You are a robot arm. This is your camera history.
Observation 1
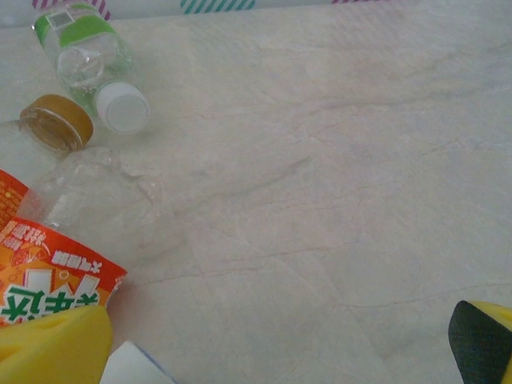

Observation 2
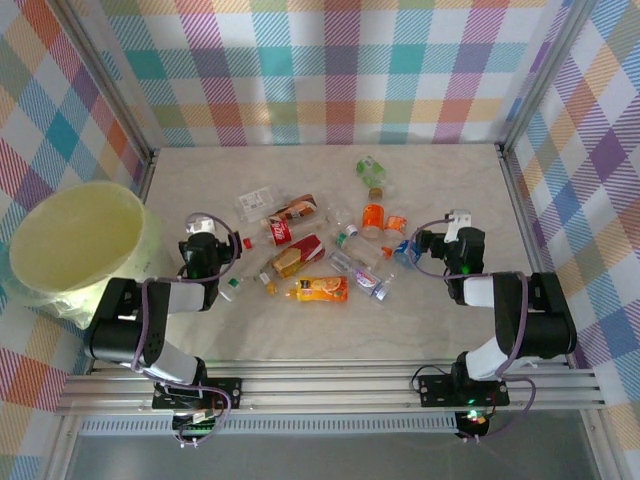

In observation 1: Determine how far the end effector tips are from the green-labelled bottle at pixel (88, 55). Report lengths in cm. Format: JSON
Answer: {"answer_cm": 23.9}
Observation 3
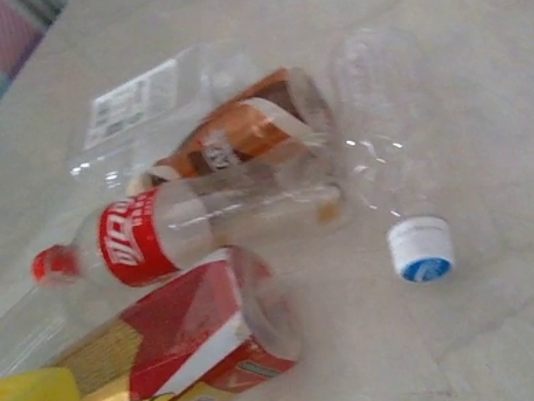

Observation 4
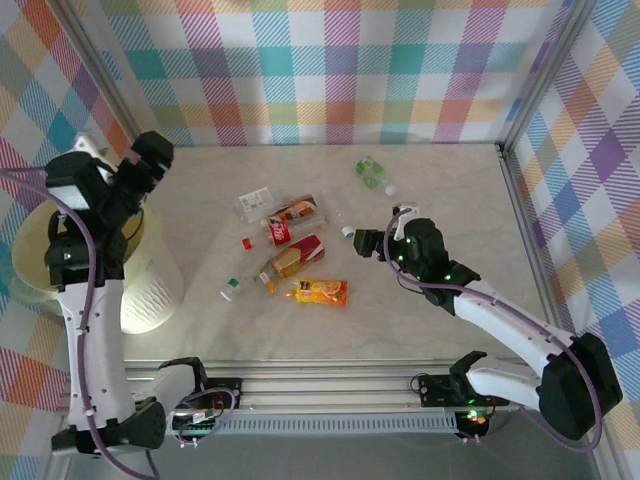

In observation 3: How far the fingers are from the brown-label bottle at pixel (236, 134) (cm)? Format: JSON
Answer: {"answer_cm": 27.2}
